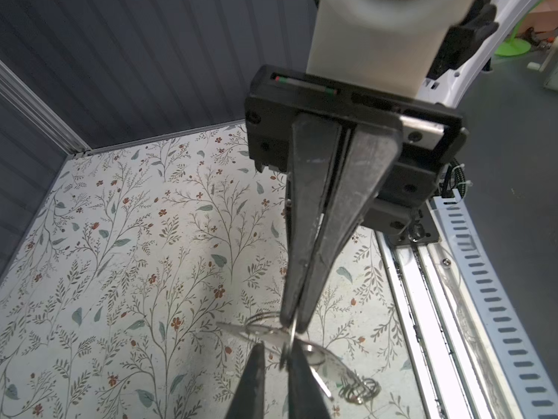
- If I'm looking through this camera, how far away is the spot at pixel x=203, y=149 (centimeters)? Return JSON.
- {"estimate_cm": 57.1}
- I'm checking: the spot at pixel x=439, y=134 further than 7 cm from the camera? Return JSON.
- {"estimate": true}
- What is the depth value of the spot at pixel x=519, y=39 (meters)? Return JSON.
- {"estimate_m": 0.551}
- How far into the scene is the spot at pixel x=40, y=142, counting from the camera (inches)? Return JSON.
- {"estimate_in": 24.7}
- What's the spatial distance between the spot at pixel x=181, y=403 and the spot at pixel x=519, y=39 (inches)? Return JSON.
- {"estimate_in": 35.0}
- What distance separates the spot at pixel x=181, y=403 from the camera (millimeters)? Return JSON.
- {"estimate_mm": 318}
